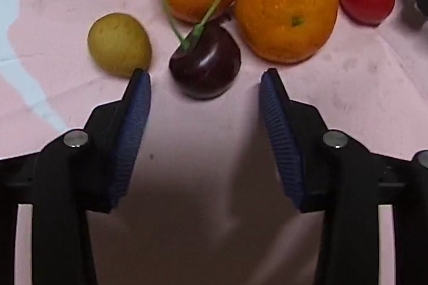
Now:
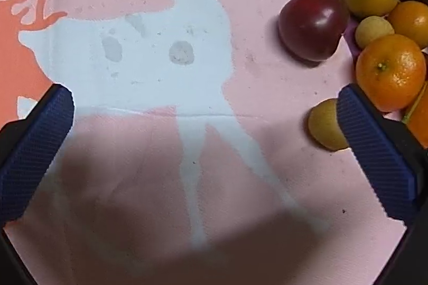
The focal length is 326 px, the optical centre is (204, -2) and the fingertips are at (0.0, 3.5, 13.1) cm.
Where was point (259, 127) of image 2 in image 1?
[40, 65]
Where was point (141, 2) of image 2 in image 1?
out of view
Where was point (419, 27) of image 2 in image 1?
out of view
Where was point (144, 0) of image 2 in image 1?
out of view
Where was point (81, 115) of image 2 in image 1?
out of view
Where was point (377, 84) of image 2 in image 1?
out of view
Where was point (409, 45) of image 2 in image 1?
out of view
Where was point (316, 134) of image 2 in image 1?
[100, 62]
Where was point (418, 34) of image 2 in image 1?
out of view
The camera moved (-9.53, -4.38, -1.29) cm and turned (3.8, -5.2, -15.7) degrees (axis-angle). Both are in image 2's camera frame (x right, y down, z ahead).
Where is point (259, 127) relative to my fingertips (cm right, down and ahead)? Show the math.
In image 1: (40, 65)
Lens distortion: too large to triangulate
Depth by eye ≈ 14.9 cm
Right of the camera ≈ 2.7 cm
Down from the camera ≈ 6.3 cm
From the fingertips = (right, down, depth) − fingertips = (2.7, 6.3, 14.9) − (0.0, 3.5, 13.1) = (2.7, 2.8, 1.8) cm
Between the fingers? no
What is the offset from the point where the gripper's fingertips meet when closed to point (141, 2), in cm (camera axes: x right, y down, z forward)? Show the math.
In image 1: out of view, so can't triangulate
Depth by eye ≈ 18.3 cm
Right of the camera = (x − centre x) × depth ÷ focal length = (141 − 204) × 18.3 ÷ 326 = -3.5 cm
Down from the camera = (y − centre y) × depth ÷ focal length = (2 − (-2)) × 18.3 ÷ 326 = 0.2 cm
From the fingertips = (right, down, depth) − fingertips = (-3.5, 0.2, 18.3) − (0.0, 3.5, 13.1) = (-3.5, -3.3, 5.2) cm
Between the fingers? no
